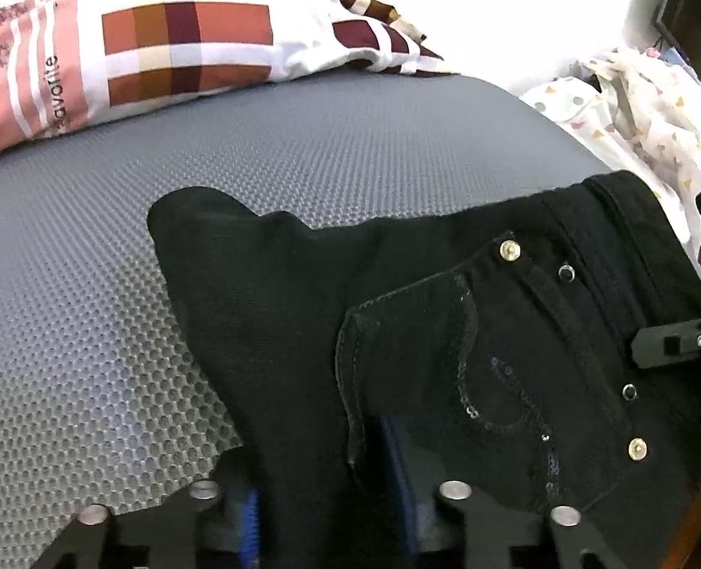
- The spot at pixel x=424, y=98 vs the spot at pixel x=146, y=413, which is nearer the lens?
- The spot at pixel x=146, y=413.
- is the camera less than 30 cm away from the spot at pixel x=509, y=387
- Yes.
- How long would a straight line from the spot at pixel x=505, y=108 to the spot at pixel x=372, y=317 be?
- Approx. 49.2 cm.
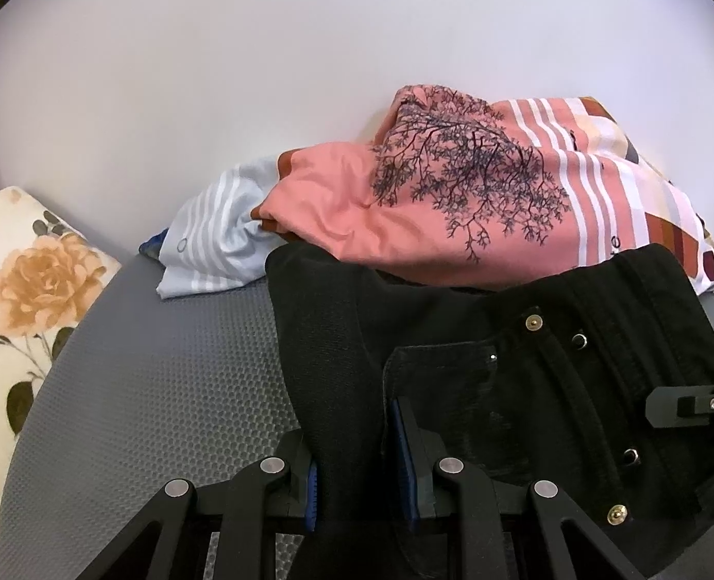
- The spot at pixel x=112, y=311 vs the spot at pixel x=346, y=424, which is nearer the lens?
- The spot at pixel x=346, y=424.
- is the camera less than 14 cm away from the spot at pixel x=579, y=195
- No.
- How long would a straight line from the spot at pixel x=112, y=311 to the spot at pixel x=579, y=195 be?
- Approx. 46.7 cm.
